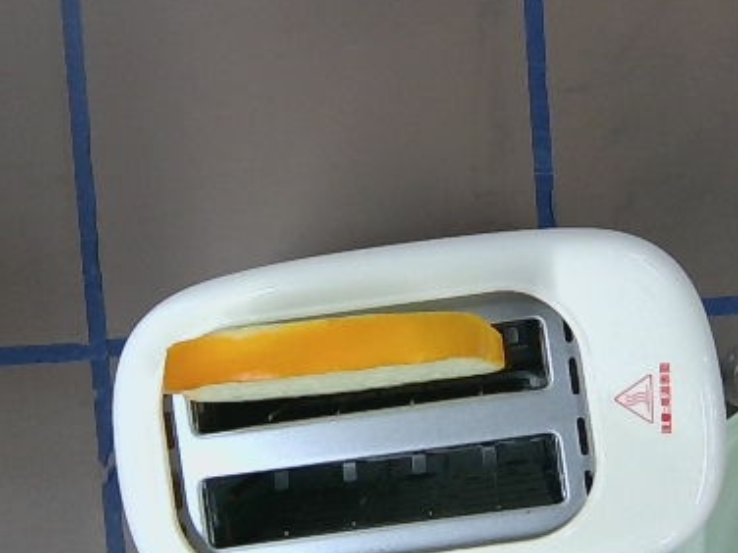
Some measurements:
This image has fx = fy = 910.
Is the surface at (222, 30) at a shallower depth than the surface at (546, 524)? Answer yes or no. No.
what depth is the surface at (479, 126) at
Tell me briefly. Estimated at 18.9 inches.
Estimate the distance from the camera to the surface at (564, 169). Tell me briefly. 18.7 inches or so.
More than 10 inches between the camera and the surface at (379, 20)? Answer yes or no. Yes.
For this image, determine the depth of the surface at (171, 493). Tell me briefly. Approximately 13.2 inches.
I want to know how far the surface at (693, 471) is from the camera. Tell me briefly. Looks like 12.3 inches.
